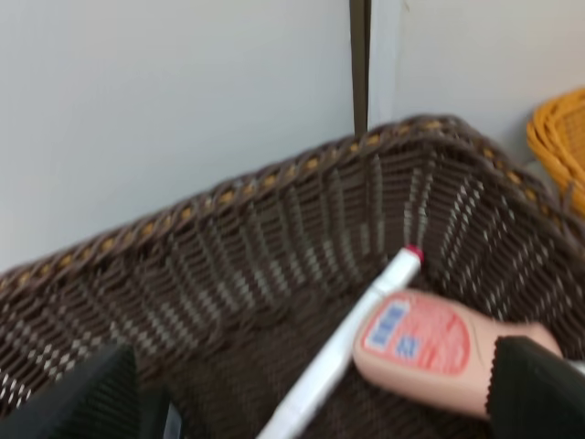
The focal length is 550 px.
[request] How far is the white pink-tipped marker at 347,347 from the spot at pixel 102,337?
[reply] Roughly 0.131 m in a straight line.
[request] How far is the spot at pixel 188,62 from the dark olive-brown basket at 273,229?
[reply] Roughly 0.093 m in a straight line.
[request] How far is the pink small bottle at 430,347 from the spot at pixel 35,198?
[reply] Roughly 0.216 m in a straight line.
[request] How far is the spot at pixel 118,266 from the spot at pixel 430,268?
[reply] Roughly 0.177 m in a straight line.
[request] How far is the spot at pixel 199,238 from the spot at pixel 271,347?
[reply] Roughly 0.082 m in a straight line.
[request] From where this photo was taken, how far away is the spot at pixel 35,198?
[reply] It's 0.296 m away.
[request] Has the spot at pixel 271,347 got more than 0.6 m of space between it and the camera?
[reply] no
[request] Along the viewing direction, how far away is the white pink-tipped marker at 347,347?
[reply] The depth is 0.292 m.
